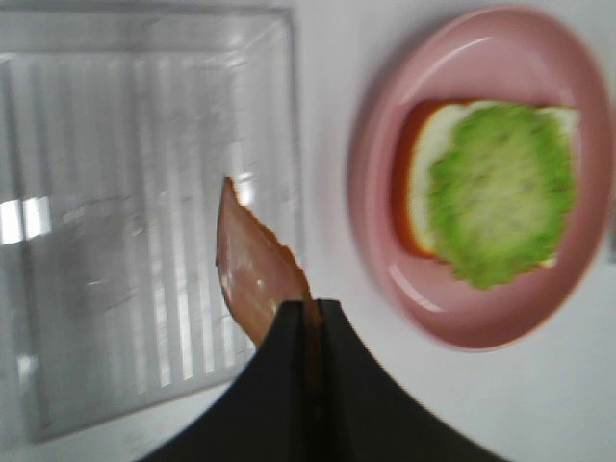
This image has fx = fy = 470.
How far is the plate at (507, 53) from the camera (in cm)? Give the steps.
True span ≈ 20.8 cm
Edge pixels: (391, 300), (584, 47)
Span in pixels = sqrt((584 - 391)^2 + (300 - 47)^2) = 318 px
Depth = focal length * true span / span in pixels = 470 * 20.8 / 318 = 30.7 cm
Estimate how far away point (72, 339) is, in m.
0.23
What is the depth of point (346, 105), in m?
0.28
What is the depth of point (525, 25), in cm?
30.0
